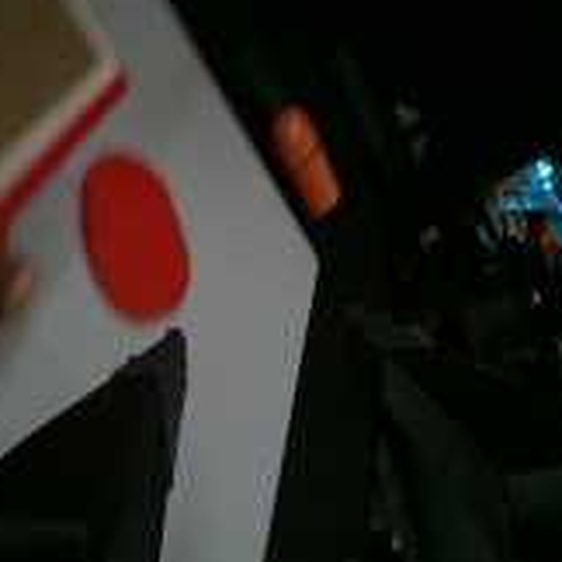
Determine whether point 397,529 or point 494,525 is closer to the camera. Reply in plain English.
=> Point 494,525 sits closer.
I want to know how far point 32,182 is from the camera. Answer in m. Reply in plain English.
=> The depth is 0.169 m.
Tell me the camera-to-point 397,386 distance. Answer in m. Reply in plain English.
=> That's 0.110 m.
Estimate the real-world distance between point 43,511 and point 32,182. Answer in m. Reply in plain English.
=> approx 0.117 m
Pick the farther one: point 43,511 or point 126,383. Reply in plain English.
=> It's point 126,383.
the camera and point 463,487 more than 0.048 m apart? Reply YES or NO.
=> YES
